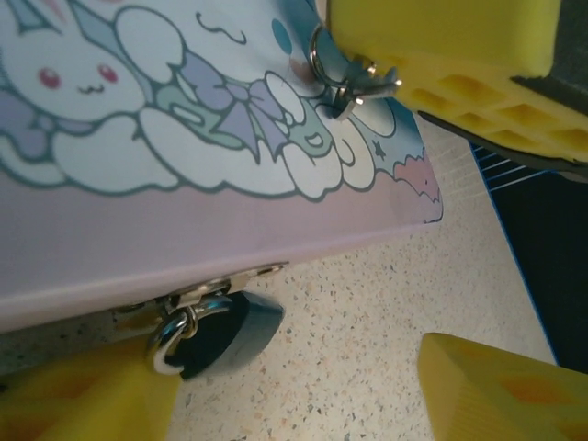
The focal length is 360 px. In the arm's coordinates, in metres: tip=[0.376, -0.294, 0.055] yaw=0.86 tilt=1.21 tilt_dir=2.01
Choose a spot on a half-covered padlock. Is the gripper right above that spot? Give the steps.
Half-covered padlock: pixel (228, 326)
Where the gripper would land: (204, 367)
Offset right in the picture ≈ -0.015 m, after correcting for the viewing angle (in raw pixels, the point is right of the landing spot)
Offset up in the picture ≈ 0.005 m
Picture right, in the arm's axes = (cos(yaw), sin(yaw)) = (cos(0.86), sin(0.86)) = (0.652, 0.758)
Picture up, in the arm's axes = (-sin(yaw), cos(yaw)) = (-0.758, 0.652)
Move = offset right × picture right + offset up × picture up = -0.015 × (0.652, 0.758) + 0.005 × (-0.758, 0.652) = (-0.014, -0.008) m
Goal = tip + move = (0.376, -0.294) + (-0.014, -0.008) = (0.362, -0.302) m
Distance to move = √((-0.014)² + (-0.008)²) = 0.016 m
Lined up (within 0.02 m)? 0.016 < 0.02, so yes
